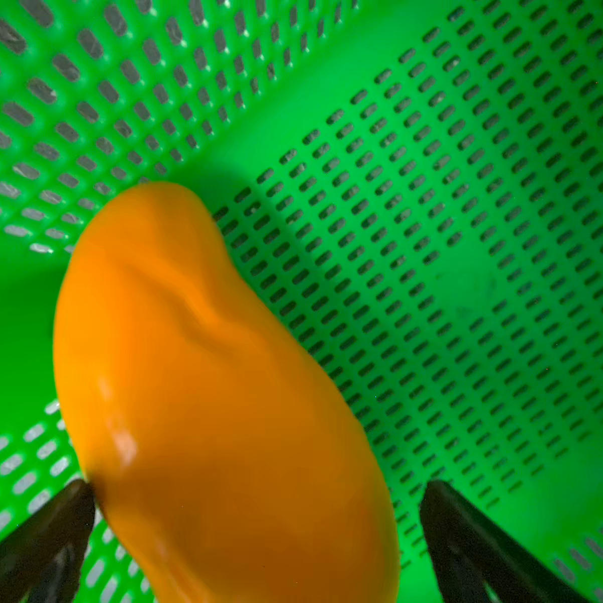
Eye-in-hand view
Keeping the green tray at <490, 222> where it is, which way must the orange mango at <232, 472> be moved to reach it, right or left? right
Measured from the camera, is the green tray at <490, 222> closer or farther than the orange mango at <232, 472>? farther
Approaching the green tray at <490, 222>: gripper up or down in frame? up
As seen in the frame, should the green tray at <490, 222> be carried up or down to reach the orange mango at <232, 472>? down
